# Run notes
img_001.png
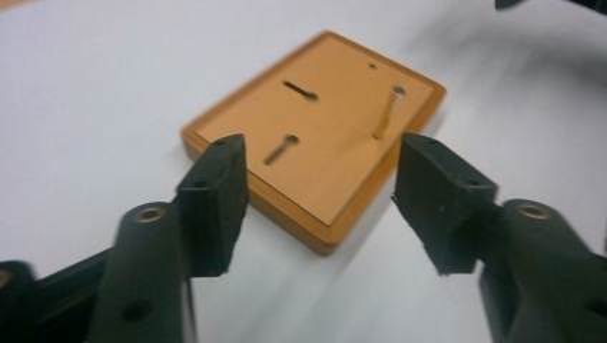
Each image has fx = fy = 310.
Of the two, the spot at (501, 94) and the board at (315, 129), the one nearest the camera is the board at (315, 129).
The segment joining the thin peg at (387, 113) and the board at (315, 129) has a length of 5.1 centimetres.
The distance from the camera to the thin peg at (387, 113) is 21.4 centimetres.
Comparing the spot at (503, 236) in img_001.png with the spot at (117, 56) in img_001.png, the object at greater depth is the spot at (117, 56) in img_001.png.
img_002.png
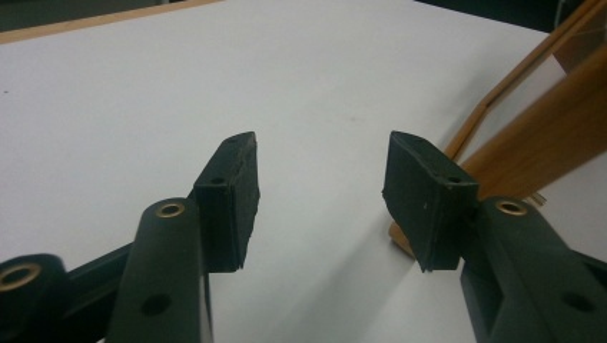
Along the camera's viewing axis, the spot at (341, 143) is 22.2 centimetres out.
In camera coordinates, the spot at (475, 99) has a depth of 29.6 centimetres.
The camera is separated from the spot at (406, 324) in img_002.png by 13.1 centimetres.
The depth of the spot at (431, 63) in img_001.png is 30.9 centimetres.
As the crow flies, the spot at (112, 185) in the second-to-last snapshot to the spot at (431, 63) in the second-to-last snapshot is 29.7 centimetres.
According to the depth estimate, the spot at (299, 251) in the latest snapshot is 15.3 centimetres from the camera.
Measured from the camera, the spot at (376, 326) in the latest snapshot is 12.9 centimetres away.
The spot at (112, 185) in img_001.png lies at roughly 19.2 centimetres from the camera.
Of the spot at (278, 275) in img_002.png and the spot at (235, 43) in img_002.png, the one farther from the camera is the spot at (235, 43) in img_002.png.
